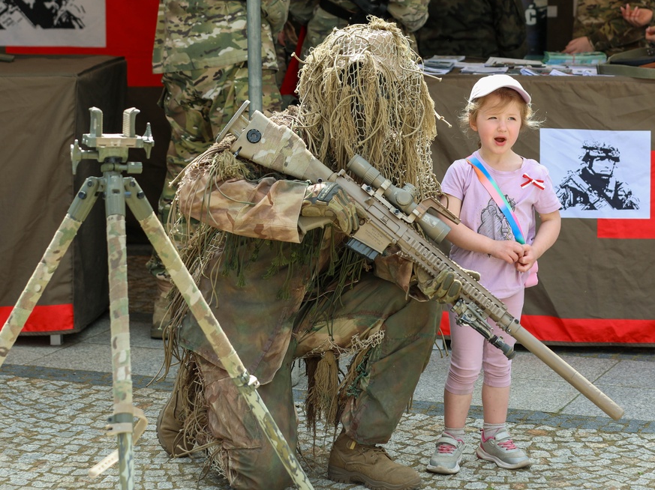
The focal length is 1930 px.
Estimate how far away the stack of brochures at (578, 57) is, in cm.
1035.9
